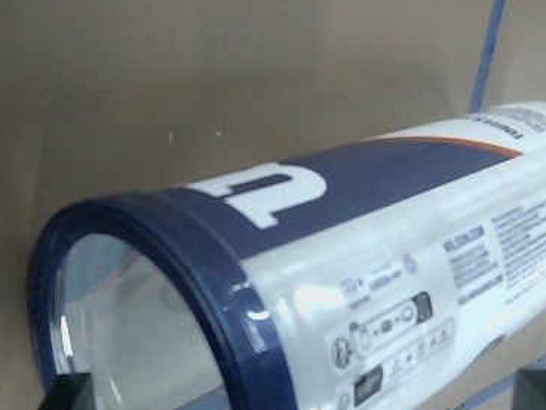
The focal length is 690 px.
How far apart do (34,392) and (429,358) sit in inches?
3.85

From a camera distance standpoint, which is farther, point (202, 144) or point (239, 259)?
point (202, 144)

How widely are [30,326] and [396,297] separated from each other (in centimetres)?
8.7

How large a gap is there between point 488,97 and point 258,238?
0.214 m

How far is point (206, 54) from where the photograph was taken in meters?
0.186

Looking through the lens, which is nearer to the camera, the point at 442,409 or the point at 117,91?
the point at 117,91

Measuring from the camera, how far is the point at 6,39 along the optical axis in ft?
0.475

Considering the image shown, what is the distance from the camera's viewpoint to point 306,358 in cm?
12.9

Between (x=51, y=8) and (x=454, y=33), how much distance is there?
17.8cm

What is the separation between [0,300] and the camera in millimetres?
159

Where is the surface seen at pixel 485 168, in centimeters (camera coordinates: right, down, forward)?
(6.0, -1.0, 19.7)

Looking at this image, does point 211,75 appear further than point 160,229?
Yes

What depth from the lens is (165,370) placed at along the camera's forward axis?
0.585ft

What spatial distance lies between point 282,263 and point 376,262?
0.026 metres

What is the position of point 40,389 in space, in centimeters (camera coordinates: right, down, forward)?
(-5.9, 4.7, 17.4)

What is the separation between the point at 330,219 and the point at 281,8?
0.265 ft

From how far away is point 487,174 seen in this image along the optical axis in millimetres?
195

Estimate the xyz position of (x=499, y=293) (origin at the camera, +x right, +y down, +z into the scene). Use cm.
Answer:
(5.9, 2.3, 18.4)

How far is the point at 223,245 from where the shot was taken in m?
0.129

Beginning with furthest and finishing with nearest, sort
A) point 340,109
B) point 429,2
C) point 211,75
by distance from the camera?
point 429,2
point 340,109
point 211,75

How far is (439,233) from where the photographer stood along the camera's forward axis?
0.168 meters

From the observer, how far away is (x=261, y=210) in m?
0.143

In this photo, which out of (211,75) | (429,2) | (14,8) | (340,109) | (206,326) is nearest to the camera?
(206,326)
